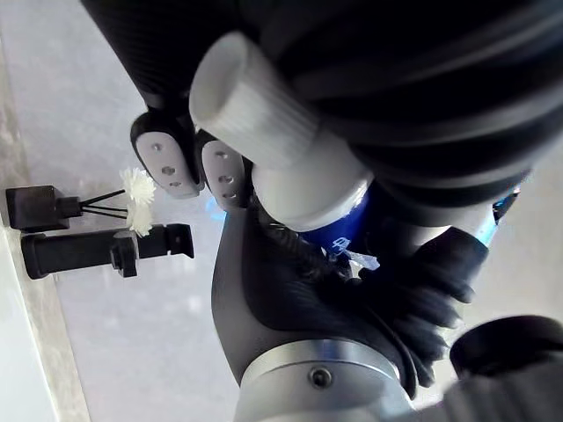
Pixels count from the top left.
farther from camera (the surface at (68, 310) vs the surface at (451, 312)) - The surface at (68, 310)
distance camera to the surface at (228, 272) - 3.1in
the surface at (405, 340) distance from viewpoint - 2.7in
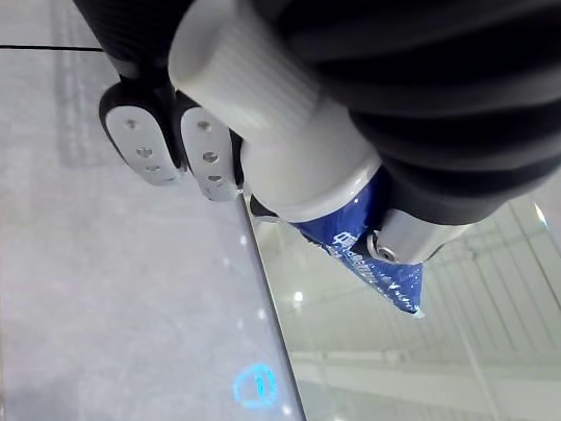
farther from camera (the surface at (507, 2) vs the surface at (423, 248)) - The surface at (423, 248)
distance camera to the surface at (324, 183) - 3.0in
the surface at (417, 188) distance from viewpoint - 2.7in
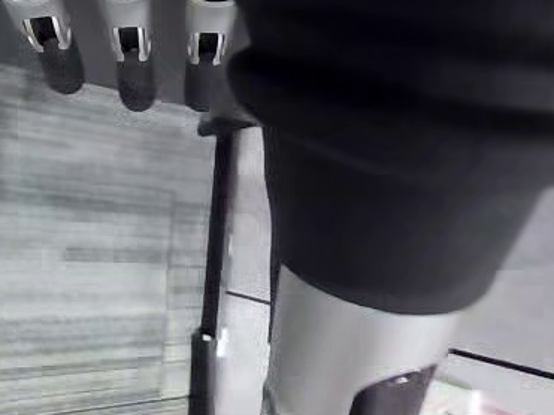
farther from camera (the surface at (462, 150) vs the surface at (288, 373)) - The surface at (288, 373)
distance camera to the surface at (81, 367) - 23.6in
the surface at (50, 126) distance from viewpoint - 22.2in
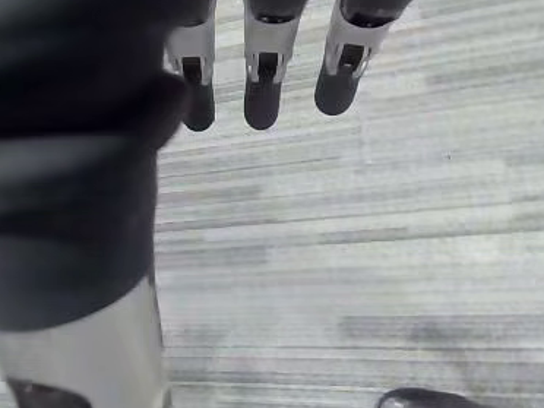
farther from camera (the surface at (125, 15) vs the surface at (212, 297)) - The surface at (212, 297)
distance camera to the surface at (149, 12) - 1.8in
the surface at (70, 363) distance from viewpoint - 2.3in
